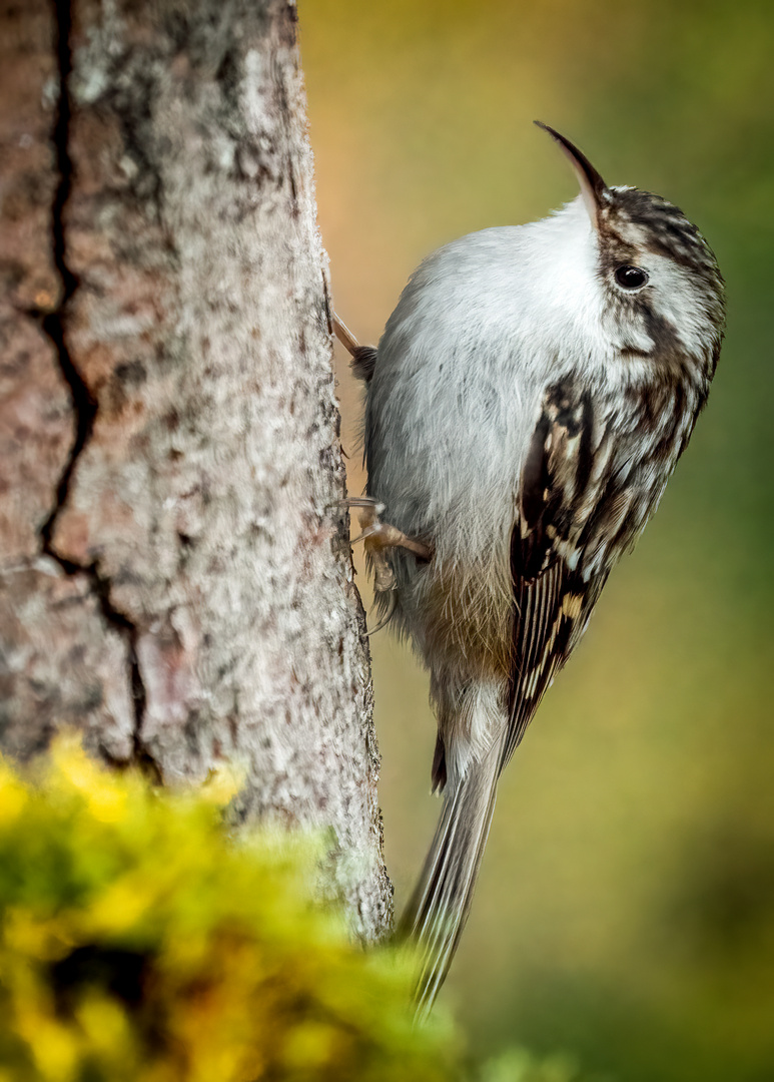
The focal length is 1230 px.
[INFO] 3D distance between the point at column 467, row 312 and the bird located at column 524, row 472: 0.022 meters
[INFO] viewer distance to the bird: 0.157 meters
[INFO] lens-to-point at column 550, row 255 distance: 0.160 meters
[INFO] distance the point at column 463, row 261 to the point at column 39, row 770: 0.088 meters
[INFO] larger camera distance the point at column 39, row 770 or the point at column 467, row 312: the point at column 467, row 312
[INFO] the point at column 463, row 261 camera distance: 0.159 meters
